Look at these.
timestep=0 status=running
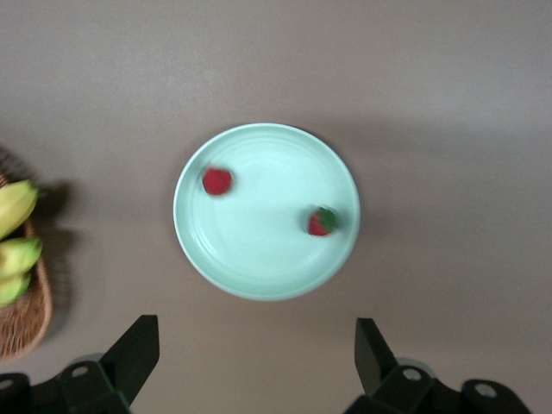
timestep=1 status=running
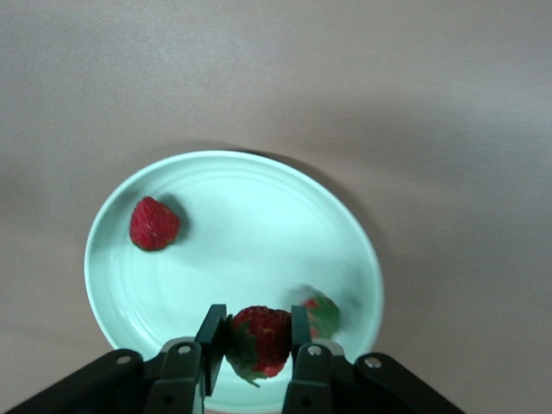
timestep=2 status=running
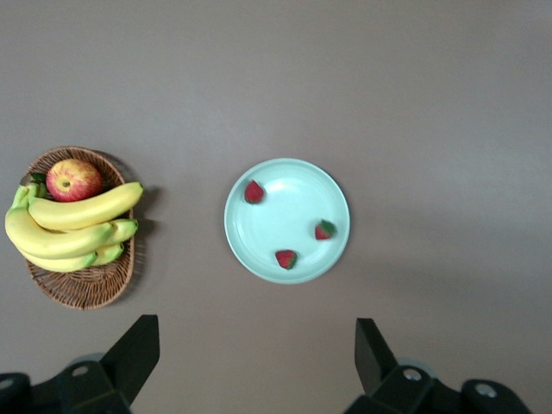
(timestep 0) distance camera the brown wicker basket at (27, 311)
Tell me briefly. Somewhere near 41.0 centimetres.
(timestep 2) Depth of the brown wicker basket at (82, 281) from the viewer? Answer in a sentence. The camera is 59.7 centimetres from the brown wicker basket at (82, 281).
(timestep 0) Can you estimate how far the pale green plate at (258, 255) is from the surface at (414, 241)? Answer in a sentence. The distance is about 18.4 centimetres.
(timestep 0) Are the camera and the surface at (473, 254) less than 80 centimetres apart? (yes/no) yes
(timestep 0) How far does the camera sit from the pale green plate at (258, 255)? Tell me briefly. About 39.0 centimetres from the camera.
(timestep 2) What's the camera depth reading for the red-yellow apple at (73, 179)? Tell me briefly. About 51.1 centimetres.
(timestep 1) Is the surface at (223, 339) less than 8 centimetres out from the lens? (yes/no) no
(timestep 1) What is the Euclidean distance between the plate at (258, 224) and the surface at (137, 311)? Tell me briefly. Best guess: 11.6 centimetres.
